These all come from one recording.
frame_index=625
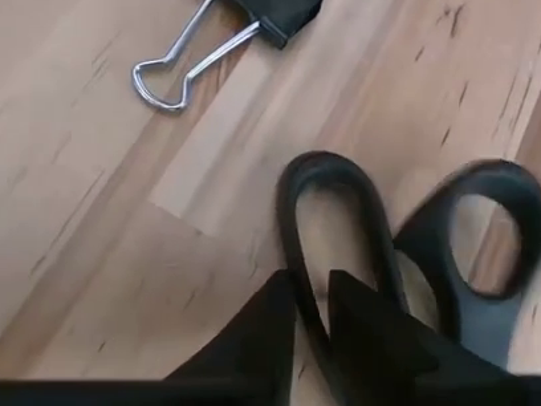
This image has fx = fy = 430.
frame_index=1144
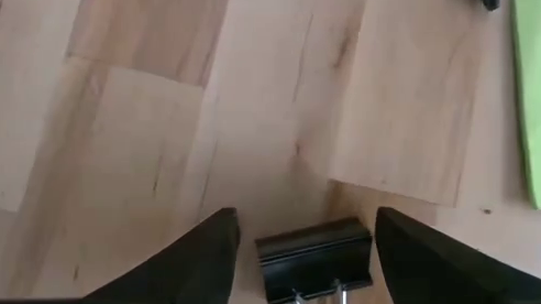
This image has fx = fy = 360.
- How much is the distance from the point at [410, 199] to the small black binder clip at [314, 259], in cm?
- about 3.6 cm
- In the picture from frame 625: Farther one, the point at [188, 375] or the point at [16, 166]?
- the point at [16, 166]
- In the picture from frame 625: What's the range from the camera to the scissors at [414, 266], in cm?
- about 9.7 cm
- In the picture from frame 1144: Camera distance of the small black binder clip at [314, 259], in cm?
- about 10.2 cm
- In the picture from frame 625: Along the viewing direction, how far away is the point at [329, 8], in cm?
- about 10.9 cm
